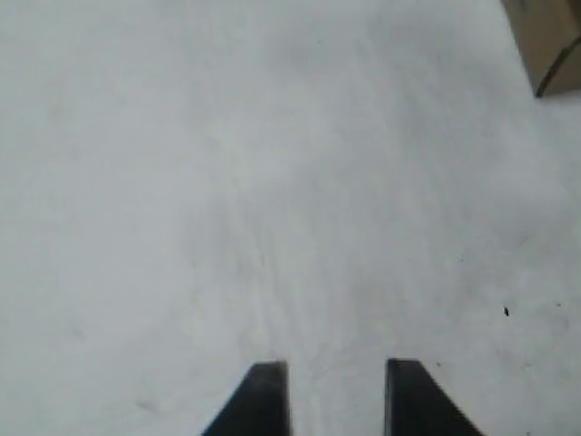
Input: What distance is there between the spot at pixel (109, 301) and the spot at pixel (573, 115) (mm)?
Output: 234 millimetres
Input: Depth estimate for the spot at pixel (109, 301), please. In mm, please.
Output: 296 millimetres
Input: Calculate the distance from the spot at pixel (208, 141) to the spot at pixel (580, 112). In mm, please.
Output: 180 millimetres
Input: Work out how far the spot at pixel (573, 115) is from the camera's viewpoint. In mm, please.
Output: 303 millimetres
Input: What's the z-distance of the spot at pixel (452, 155) from the camera (mm)?
Output: 302 millimetres
Input: What's the depth to the spot at pixel (580, 112) (mm)?
Output: 303 millimetres
Input: Range to the spot at pixel (111, 152) (mm)?
Output: 318 millimetres
Input: At what distance from the camera does the spot at pixel (208, 141) appear (mm)?
Output: 315 millimetres
